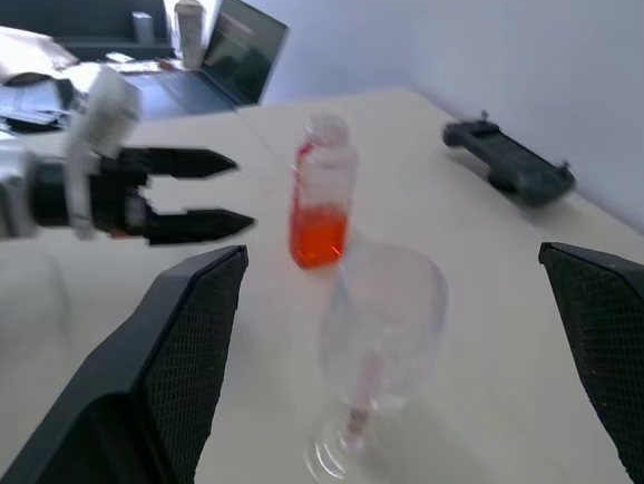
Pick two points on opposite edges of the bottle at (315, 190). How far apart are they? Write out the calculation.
Actual span ~ 5.5 cm
Edge pixels: (295, 189), (351, 194)
Span in pixels = sqrt((351 - 295)**2 + (194 - 189)**2) = 56 px
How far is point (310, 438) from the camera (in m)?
0.32
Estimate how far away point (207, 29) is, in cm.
122.1
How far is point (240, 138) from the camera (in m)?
0.67
